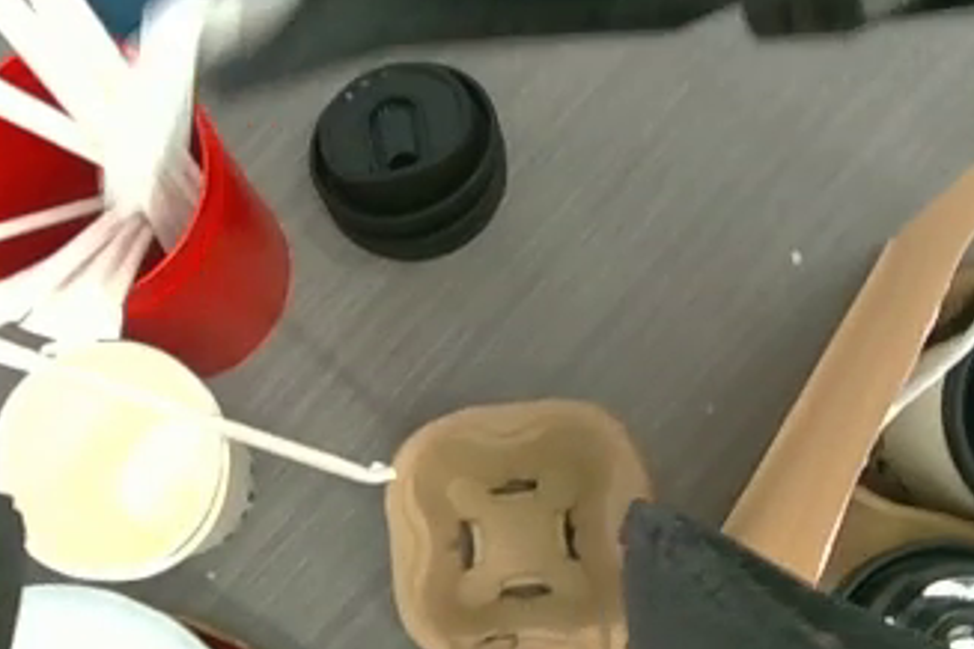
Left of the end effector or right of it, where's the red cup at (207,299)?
left
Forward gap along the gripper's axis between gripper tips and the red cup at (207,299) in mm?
243
